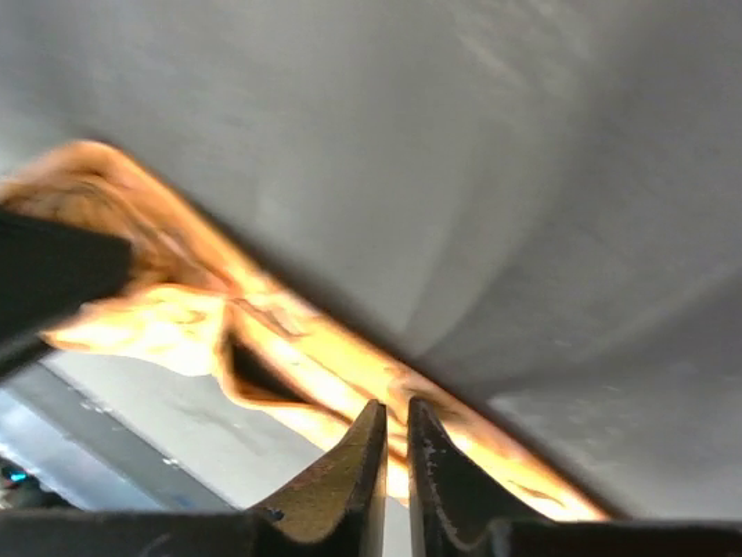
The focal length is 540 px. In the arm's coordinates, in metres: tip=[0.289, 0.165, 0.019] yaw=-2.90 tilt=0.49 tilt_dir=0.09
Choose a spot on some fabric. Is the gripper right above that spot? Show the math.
Fabric: pixel (194, 297)
Going straight down, the gripper lands at: (406, 398)
Offset right in the picture ≈ -0.062 m
Offset up in the picture ≈ 0.019 m
Picture right, in the arm's axes = (cos(yaw), sin(yaw)) = (cos(-2.90), sin(-2.90)) = (-0.971, -0.239)
Picture up, in the arm's axes = (-sin(yaw), cos(yaw)) = (0.239, -0.971)
Move = offset right * picture right + offset up * picture up = -0.062 * (-0.971, -0.239) + 0.019 * (0.239, -0.971) = (0.065, -0.004) m
New position = tip + move = (0.289, 0.165) + (0.065, -0.004) = (0.354, 0.161) m
Length of the move = sqrt(0.065^2 + (-0.004)^2) = 0.065 m
Lined up (within 0.02 m)? 0.065 >= 0.02, so no
